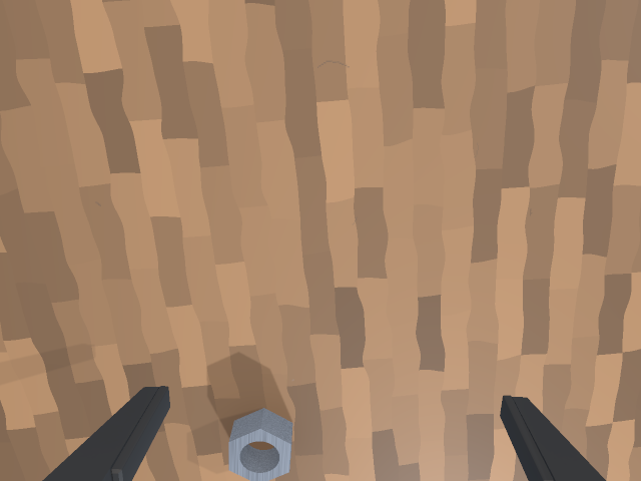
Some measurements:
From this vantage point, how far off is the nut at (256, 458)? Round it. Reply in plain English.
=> Along the camera's viewing axis, the nut at (256, 458) is 23 centimetres out.
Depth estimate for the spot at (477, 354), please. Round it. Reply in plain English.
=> The estimated depth of the spot at (477, 354) from the camera is 22 centimetres.
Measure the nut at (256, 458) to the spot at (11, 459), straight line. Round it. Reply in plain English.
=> The real-world distance between the nut at (256, 458) and the spot at (11, 459) is approximately 11 centimetres.
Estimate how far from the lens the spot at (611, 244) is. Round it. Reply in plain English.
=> The distance from the camera to the spot at (611, 244) comes out to 20 centimetres.
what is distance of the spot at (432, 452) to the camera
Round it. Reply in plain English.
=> Looking through the camera, the spot at (432, 452) is about 24 centimetres away.
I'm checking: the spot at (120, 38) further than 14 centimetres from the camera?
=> yes
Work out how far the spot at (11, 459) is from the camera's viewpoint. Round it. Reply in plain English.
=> Measured from the camera, the spot at (11, 459) is 24 centimetres away.
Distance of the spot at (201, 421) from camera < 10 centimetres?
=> no
